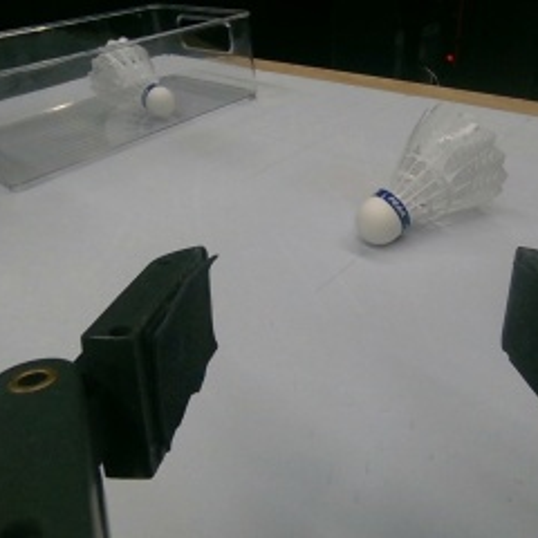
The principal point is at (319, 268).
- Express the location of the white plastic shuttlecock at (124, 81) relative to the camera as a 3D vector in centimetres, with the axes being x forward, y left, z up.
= [37.4, 15.0, 14.4]
